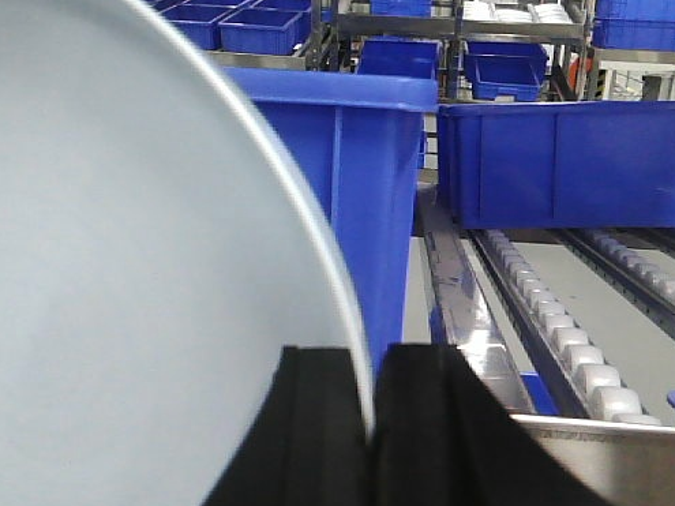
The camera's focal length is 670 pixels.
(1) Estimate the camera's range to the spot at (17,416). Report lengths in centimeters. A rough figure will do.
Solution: Looks like 16 centimeters.
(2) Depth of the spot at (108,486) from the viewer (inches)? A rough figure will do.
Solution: The spot at (108,486) sits about 6 inches away.
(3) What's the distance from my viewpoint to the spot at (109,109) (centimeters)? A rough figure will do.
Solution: About 14 centimeters.
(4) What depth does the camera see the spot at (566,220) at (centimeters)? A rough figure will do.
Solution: 93 centimeters from the camera.
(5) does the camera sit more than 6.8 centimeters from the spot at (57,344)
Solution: yes
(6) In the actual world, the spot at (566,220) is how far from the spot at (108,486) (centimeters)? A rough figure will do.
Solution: I'd say 86 centimeters.
